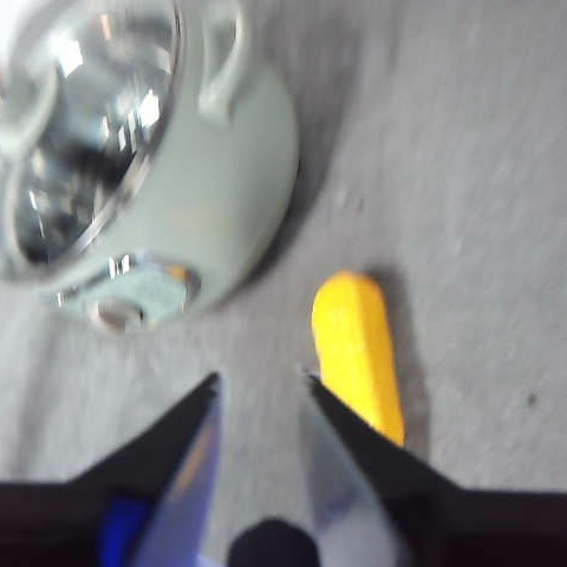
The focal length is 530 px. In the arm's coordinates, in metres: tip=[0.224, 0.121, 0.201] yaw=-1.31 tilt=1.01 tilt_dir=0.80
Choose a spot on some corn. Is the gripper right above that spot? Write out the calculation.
Corn: at (357, 350)
Where the gripper would land: (507, 463)
Offset right in the image ≈ -0.058 m
Offset up in the image ≈ 0.061 m
Image right, in the arm's axes = (cos(yaw), sin(yaw)) = (cos(-1.31), sin(-1.31)) = (0.258, -0.966)
Image up, in the arm's axes = (-sin(yaw), cos(yaw)) = (0.966, 0.258)
Move = offset right × image right + offset up × image up = -0.058 × (0.258, -0.966) + 0.061 × (0.966, 0.258) = (0.044, 0.072) m
Target = tip + move = (0.224, 0.121) + (0.044, 0.072) = (0.268, 0.193) m
Distance to move = √(0.044² + 0.072²) = 0.084 m
Lined up (within 0.02 m)? 0.084 ≥ 0.02, so no
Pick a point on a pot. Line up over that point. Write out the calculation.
Pot: at (150, 165)
Where the gripper would land: (507, 463)
Offset right in the image ≈ -0.126 m
Offset up in the image ≈ 0.158 m
Image right, in the arm's axes = (cos(yaw), sin(yaw)) = (cos(-1.31), sin(-1.31)) = (0.258, -0.966)
Image up, in the arm's axes = (-sin(yaw), cos(yaw)) = (0.966, 0.258)
Move = offset right × image right + offset up × image up = -0.126 × (0.258, -0.966) + 0.158 × (0.966, 0.258) = (0.120, 0.162) m
Target = tip + move = (0.224, 0.121) + (0.120, 0.162) = (0.344, 0.283) m
Distance to move = √(0.120² + 0.162²) = 0.202 m
Lined up to begin with (within 0.02 m)? 0.202 ≥ 0.02, so no
